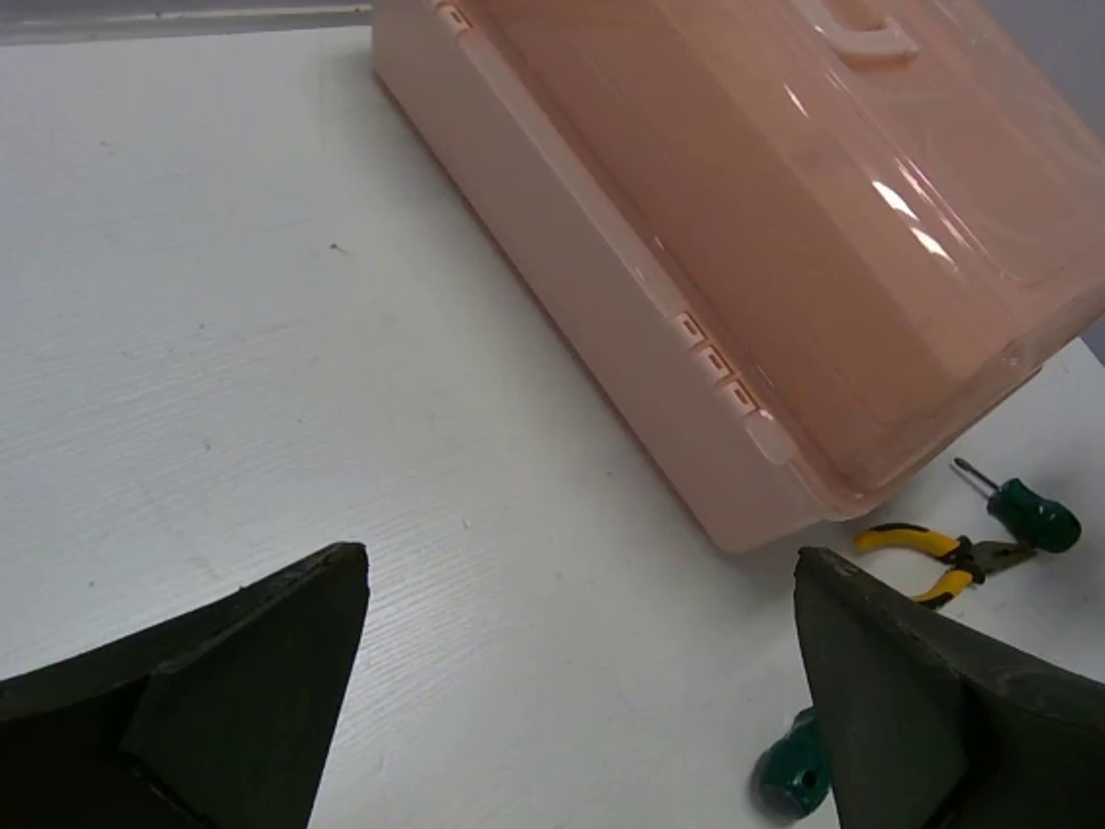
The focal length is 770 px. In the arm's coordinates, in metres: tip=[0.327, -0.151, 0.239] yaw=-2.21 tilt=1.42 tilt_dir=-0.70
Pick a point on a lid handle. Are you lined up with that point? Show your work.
Lid handle: pixel (882, 44)
Going straight down, the gripper lands at: (391, 757)
Gap right in the picture ≈ 0.134 m
Gap up in the picture ≈ 0.267 m
Picture right, in the arm's axes = (cos(yaw), sin(yaw)) = (cos(-2.21), sin(-2.21)) = (-0.597, -0.803)
Picture up, in the arm's axes = (-sin(yaw), cos(yaw)) = (0.803, -0.597)
Move = gap right × picture right + gap up × picture up = 0.134 × (-0.597, -0.803) + 0.267 × (0.803, -0.597) = (0.134, -0.267) m
New position = tip + move = (0.327, -0.151) + (0.134, -0.267) = (0.461, -0.418) m
Length of the move = √(0.134² + (-0.267)²) = 0.299 m
Lined up (within 0.02 m)? 0.299 ≥ 0.02, so no
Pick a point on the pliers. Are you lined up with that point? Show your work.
Pliers: pixel (974, 559)
Going straight down, the gripper lands at: (391, 757)
Gap right in the picture ≈ 0.355 m
Gap up in the picture ≈ 0.147 m
Picture right, in the arm's axes = (cos(yaw), sin(yaw)) = (cos(-2.21), sin(-2.21)) = (-0.597, -0.803)
Picture up, in the arm's axes = (-sin(yaw), cos(yaw)) = (0.803, -0.597)
Move = gap right × picture right + gap up × picture up = 0.355 × (-0.597, -0.803) + 0.147 × (0.803, -0.597) = (-0.094, -0.373) m
New position = tip + move = (0.327, -0.151) + (-0.094, -0.373) = (0.233, -0.524) m
Length of the move = √((-0.094)² + (-0.373)²) = 0.385 m
Lined up (within 0.02 m)? 0.385 ≥ 0.02, so no
